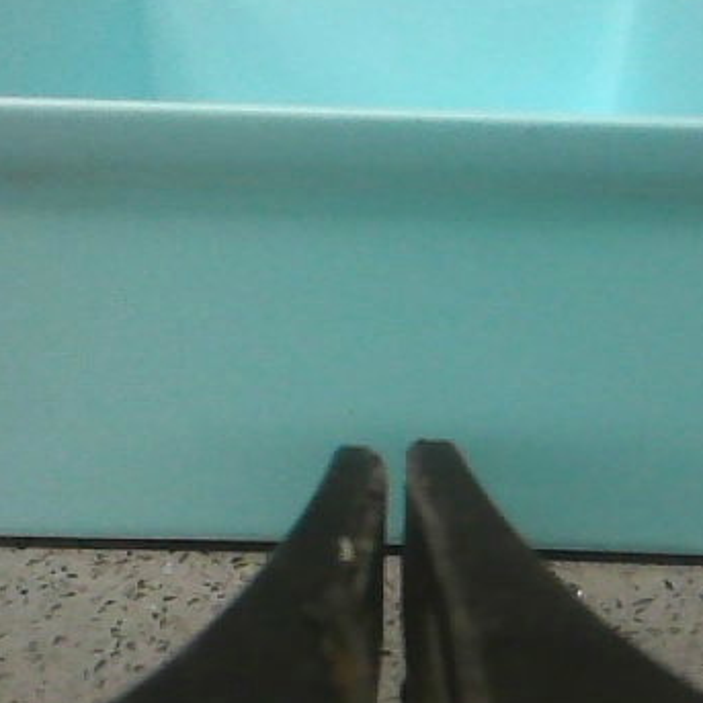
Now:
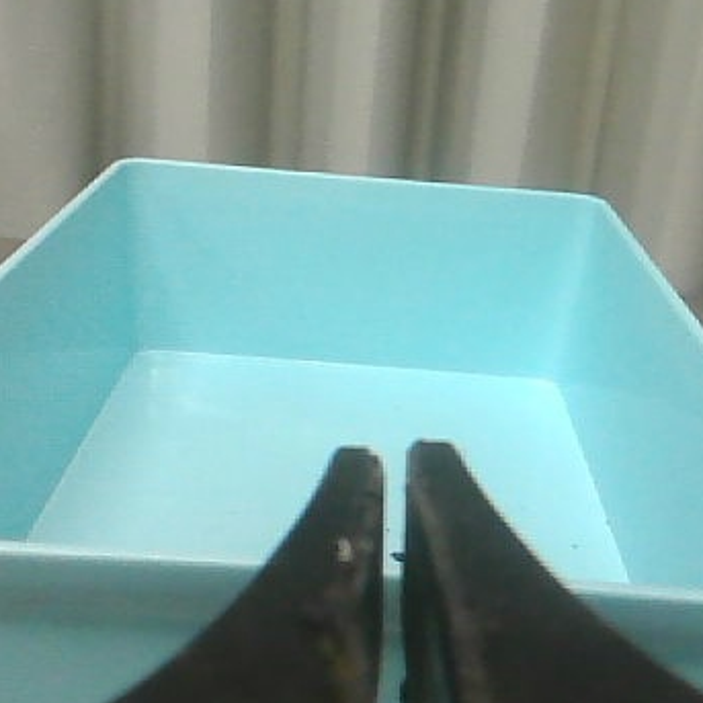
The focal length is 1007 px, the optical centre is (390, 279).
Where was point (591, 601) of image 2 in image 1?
[684, 140]
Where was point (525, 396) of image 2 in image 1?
hidden
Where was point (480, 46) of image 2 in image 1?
out of view
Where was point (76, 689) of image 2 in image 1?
[94, 287]
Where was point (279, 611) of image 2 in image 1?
on the gripper
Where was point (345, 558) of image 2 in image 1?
on the gripper
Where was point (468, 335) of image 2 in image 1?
[510, 82]
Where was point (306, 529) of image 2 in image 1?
on the gripper
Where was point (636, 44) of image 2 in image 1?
out of view
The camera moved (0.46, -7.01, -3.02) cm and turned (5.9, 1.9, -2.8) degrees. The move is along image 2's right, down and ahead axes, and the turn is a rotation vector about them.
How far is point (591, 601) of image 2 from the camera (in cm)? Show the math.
In image 1: (684, 140)
Lens distortion: small
Without the rotation = (684, 140) rotated by (-5.9, -1.9, 2.8) degrees = (650, 259)
Parallax in y = 259 − 601 = -342 px
Pixels from centre = 259 − 279 = -20 px
Depth = (focal length × move down − pixels from centre × move ahead) ÷ parallax = (1007 × (-7.01) − (-20) × (-3.02)) ÷ (-342) = (-7059.07 − 60.4) ÷ (-342) = -7119.47 ÷ (-342) = 20.8 cm
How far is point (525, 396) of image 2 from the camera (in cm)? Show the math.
In image 1: hidden, so can't triangulate
Estimated depth ≈ 51.1 cm
